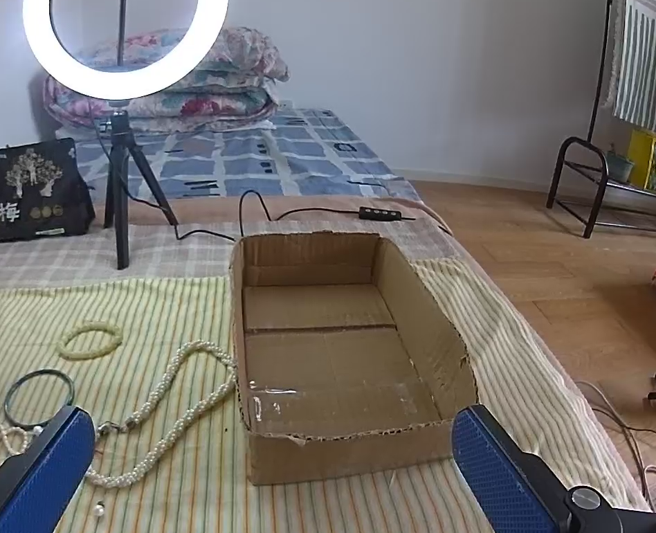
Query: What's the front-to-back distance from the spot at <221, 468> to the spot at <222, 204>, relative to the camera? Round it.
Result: 40 centimetres
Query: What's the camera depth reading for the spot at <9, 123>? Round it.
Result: 86 centimetres
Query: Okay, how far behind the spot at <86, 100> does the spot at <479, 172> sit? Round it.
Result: 93 centimetres
